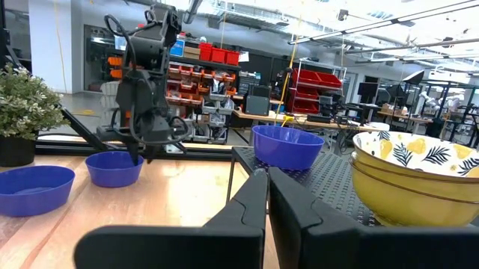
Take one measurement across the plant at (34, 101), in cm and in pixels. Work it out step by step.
Physical size ≈ 13.6 cm
Endpoints: (34, 76), (34, 139)
Size in pixels = 139 - 76 = 63 px
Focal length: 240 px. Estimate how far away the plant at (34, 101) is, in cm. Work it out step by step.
Distance = focal length × physical size / size in pixels = 240 × 13.6 / 63 = 51.8 cm
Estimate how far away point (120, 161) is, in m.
0.583
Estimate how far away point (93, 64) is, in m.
4.640
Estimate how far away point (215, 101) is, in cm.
248.2
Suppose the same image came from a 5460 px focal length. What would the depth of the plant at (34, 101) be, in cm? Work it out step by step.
Distance = focal length × physical size / size in pixels = 5460 × 13.6 / 63 = 1178.7 cm
